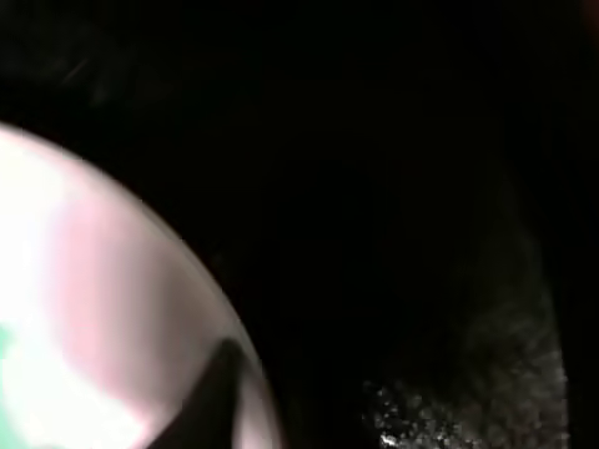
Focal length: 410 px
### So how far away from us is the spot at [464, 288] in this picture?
I'd estimate 0.10 meters.

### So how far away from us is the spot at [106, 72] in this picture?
I'd estimate 0.10 meters.

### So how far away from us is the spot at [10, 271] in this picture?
I'd estimate 0.10 meters.

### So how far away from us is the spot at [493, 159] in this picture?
I'd estimate 0.09 meters.

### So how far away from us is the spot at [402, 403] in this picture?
I'd estimate 0.10 meters.

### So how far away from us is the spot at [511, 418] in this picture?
I'd estimate 0.10 meters.

